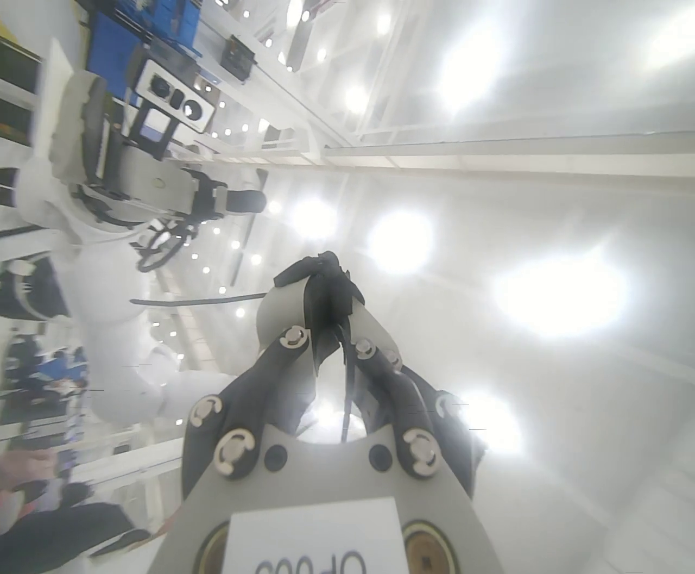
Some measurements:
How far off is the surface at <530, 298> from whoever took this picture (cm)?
Roughly 437.5 centimetres.
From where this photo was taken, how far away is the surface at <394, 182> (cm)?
It's about 537.7 centimetres away.
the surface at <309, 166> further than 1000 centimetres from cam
no
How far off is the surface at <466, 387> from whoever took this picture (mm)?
Approximately 4722 millimetres.
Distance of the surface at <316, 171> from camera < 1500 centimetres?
yes
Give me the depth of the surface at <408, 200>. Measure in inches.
It's 205.7 inches away.
